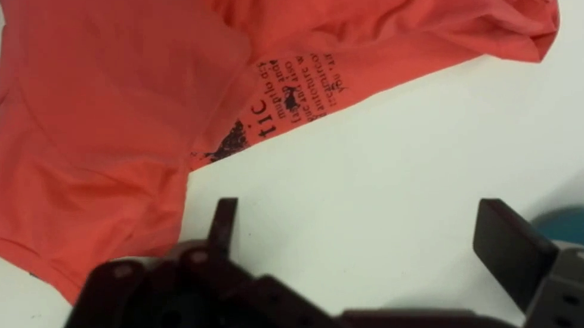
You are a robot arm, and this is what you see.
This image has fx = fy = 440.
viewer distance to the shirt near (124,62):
25.8 centimeters.
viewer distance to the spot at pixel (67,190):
26.2 centimeters.
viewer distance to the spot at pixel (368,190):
33.4 centimeters.
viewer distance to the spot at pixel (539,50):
28.4 centimeters.
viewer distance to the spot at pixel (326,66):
29.3 centimeters.
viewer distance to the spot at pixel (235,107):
28.1 centimeters.
